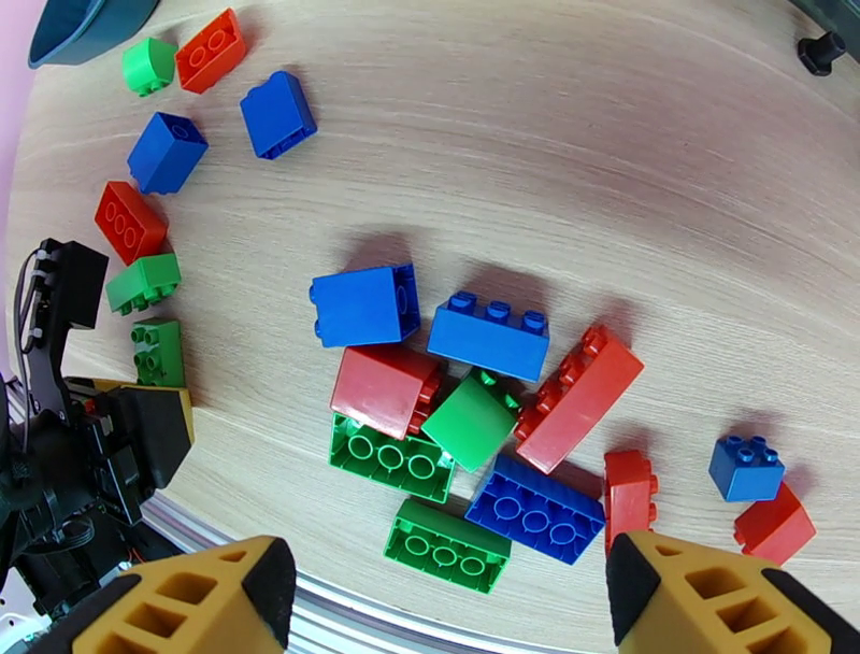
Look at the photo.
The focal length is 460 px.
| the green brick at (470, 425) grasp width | 3.8cm |
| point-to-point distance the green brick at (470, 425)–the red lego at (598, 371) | 5.9cm |
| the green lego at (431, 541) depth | 22.3cm |
